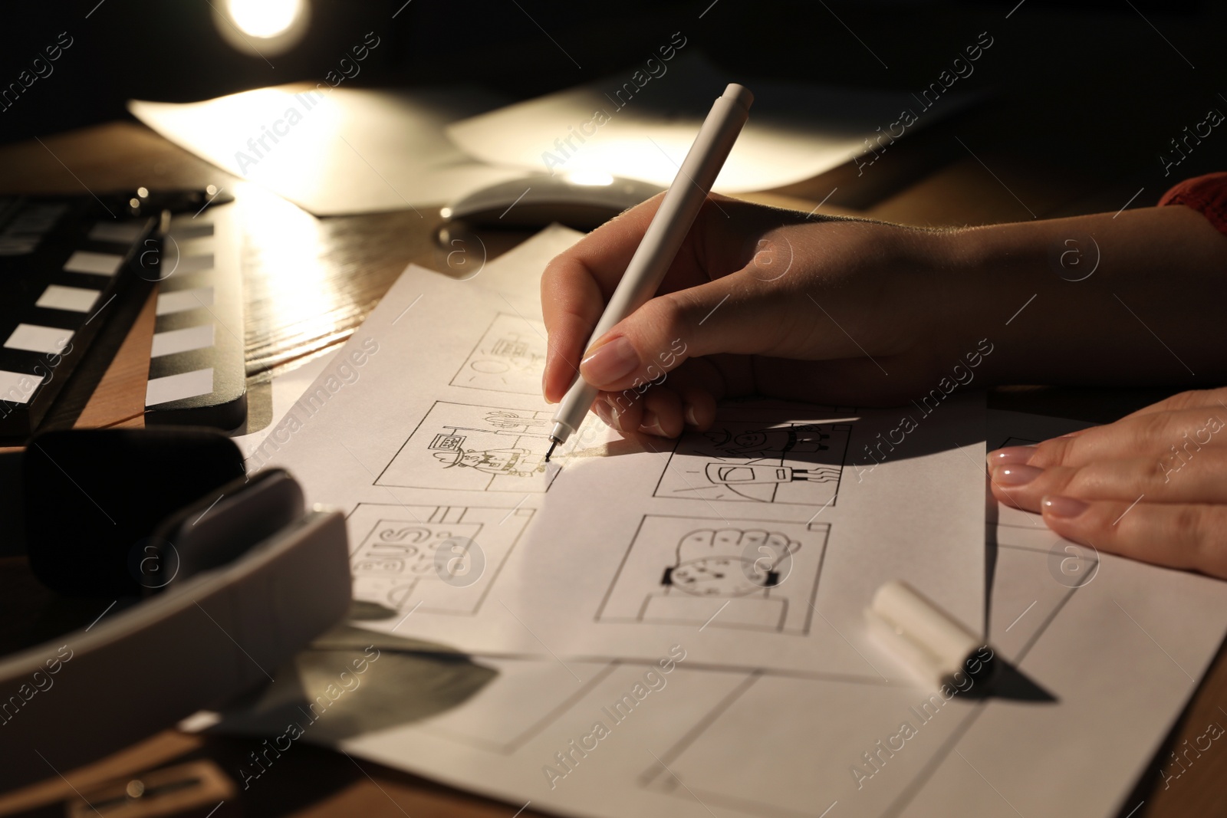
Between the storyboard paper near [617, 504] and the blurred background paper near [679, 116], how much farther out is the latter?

30 cm.

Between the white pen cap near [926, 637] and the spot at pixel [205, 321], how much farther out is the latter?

17 cm.

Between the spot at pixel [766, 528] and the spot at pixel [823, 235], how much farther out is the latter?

8 cm.

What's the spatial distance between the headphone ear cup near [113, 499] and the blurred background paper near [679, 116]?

44 cm.

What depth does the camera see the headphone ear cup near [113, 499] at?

33 cm.

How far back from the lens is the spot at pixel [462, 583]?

35 cm.

